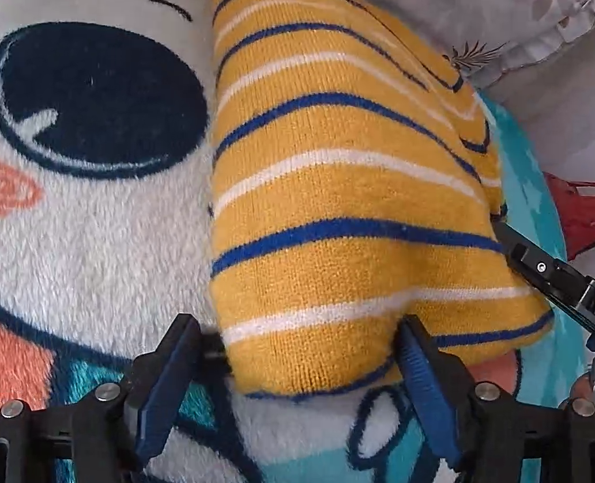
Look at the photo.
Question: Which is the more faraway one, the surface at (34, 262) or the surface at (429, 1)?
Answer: The surface at (429, 1).

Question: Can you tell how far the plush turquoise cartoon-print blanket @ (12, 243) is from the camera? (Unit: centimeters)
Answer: 9.2 centimeters.

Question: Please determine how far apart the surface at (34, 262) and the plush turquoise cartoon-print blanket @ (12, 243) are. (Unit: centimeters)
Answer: 1.1 centimeters.

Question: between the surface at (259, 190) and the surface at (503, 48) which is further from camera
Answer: The surface at (503, 48).

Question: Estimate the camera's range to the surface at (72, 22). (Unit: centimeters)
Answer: 12.7 centimeters.

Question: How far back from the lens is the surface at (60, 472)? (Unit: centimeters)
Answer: 7.6 centimeters.

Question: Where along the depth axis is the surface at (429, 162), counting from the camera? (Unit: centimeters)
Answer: 11.5 centimeters.

